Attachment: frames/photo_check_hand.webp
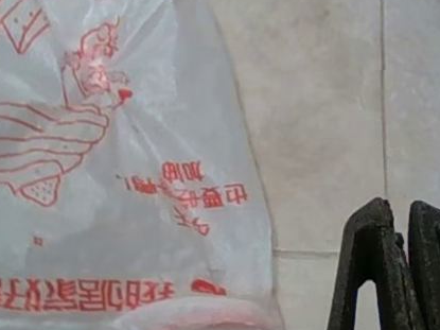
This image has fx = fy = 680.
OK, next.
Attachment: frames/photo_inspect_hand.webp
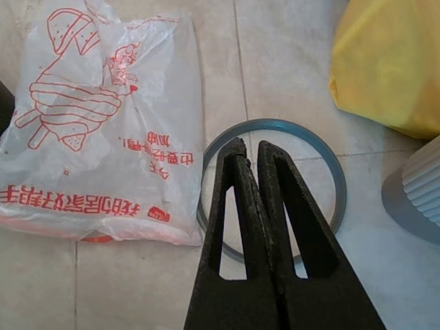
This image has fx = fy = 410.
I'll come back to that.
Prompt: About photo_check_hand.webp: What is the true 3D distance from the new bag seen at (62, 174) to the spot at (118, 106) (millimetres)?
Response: 93 millimeters

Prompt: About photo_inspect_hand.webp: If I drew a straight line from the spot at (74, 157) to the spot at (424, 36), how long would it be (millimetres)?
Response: 510 millimeters

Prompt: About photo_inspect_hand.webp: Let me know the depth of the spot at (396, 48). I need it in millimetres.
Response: 587 millimeters

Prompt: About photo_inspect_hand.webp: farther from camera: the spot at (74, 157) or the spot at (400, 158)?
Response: the spot at (400, 158)

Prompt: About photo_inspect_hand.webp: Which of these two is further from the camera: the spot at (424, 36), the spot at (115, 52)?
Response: the spot at (115, 52)

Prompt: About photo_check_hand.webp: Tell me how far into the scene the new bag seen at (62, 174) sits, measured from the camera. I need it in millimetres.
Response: 651 millimeters

